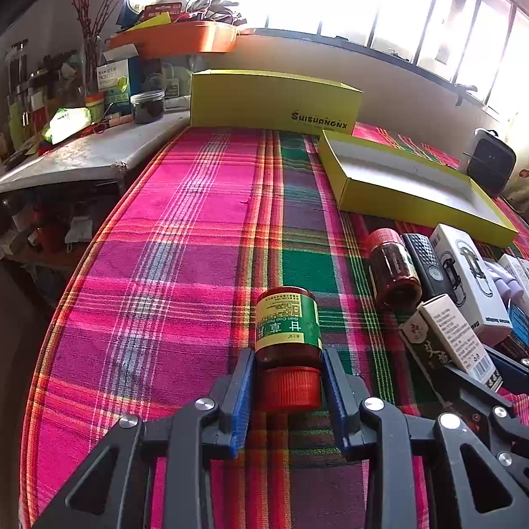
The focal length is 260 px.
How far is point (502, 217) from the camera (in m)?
0.272
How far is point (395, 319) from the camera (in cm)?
16.2
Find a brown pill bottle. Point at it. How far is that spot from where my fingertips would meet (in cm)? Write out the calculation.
Where the fingertips would meet: pixel (288, 354), depth ≈ 13.1 cm
Brown pill bottle: pixel (288, 346), depth ≈ 10.5 cm
Ahead = object depth − fingertip depth = 10.5 − 13.1 = -2.6 cm
Right of the fingertips ≈ 0.0 cm
Down from the fingertips ≈ -1.1 cm
Distance = √(ahead² + right² + down²) = √((-2.6)² + 0.0² + (-1.1)²) = 2.8 cm
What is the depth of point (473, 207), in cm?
32.4
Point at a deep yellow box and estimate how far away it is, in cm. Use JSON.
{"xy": [250, 99], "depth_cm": 31.3}
